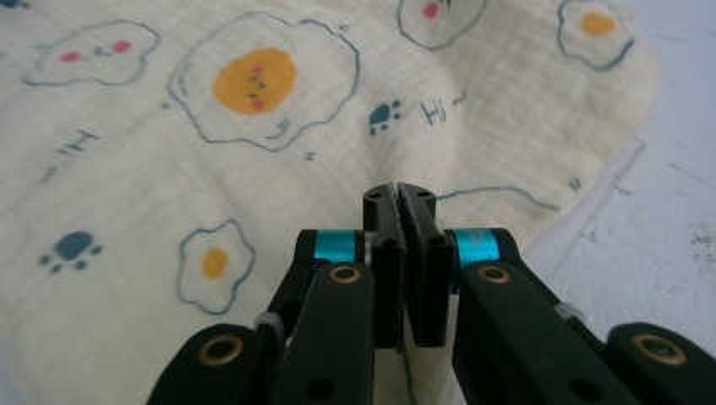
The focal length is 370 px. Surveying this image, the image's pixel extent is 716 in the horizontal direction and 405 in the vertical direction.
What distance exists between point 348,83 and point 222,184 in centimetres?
6.6

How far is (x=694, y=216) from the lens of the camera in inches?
4.60

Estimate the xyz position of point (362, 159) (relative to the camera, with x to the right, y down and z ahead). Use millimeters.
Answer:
(2, -15, 134)

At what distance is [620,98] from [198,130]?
0.166 m

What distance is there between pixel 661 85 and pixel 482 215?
0.098 m

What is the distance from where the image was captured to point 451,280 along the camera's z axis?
77mm

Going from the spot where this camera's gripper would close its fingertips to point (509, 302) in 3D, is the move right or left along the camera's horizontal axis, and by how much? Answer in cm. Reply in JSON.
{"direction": "right", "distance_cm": 1.7}

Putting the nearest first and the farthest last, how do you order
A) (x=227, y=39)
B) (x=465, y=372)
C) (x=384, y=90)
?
(x=465, y=372) < (x=384, y=90) < (x=227, y=39)

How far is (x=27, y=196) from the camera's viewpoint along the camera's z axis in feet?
0.435

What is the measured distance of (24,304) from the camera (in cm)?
11.3

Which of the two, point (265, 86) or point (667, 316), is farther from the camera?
point (265, 86)

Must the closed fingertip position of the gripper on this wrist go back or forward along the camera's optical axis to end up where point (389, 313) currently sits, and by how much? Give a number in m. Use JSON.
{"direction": "back", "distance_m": 0.035}

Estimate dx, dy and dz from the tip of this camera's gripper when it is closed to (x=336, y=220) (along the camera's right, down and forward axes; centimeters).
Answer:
(-1.6, -0.1, 0.9)

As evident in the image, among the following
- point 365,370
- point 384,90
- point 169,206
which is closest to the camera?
point 365,370

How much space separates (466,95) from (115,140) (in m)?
0.140

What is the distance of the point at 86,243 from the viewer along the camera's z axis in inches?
4.80

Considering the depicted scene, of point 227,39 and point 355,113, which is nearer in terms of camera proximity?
point 355,113

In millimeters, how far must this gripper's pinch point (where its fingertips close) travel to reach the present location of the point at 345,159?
34

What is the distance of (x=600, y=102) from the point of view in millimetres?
142

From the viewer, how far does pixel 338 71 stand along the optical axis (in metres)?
0.157

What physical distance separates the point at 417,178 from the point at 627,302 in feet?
0.236

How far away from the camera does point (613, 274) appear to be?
0.357 ft

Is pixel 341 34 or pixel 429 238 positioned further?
pixel 341 34

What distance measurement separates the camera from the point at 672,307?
103 mm

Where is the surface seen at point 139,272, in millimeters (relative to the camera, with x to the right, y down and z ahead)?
(-69, 22, 116)

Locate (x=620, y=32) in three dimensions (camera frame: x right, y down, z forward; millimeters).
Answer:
(114, -73, 157)
